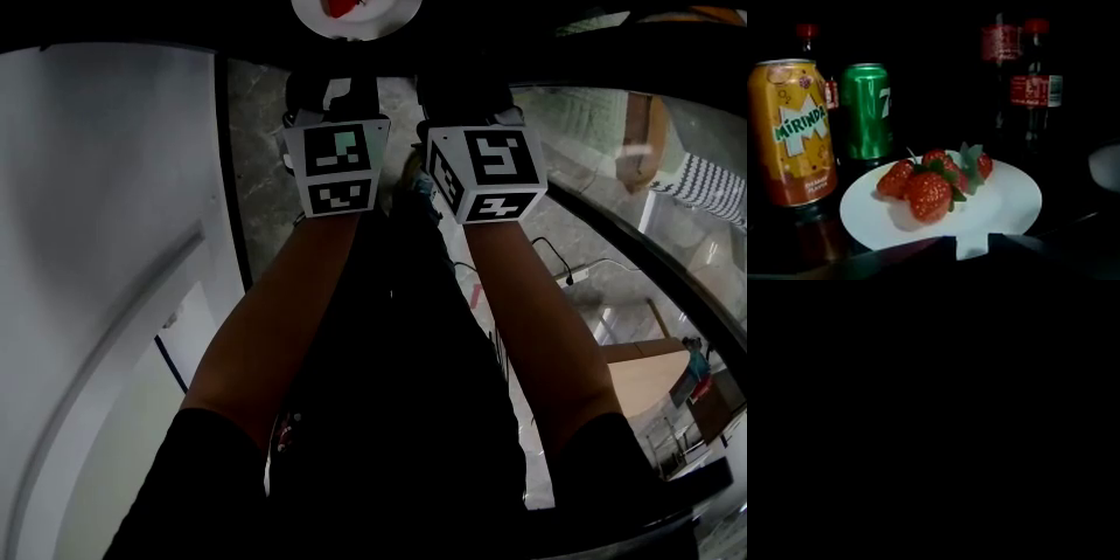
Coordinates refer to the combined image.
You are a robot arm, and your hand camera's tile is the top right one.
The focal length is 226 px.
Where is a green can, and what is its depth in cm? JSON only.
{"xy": [866, 112], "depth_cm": 22.8}
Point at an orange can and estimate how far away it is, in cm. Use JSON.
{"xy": [789, 131], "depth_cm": 12.9}
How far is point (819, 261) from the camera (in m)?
0.114
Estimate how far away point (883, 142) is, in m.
0.245
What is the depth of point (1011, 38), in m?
0.245
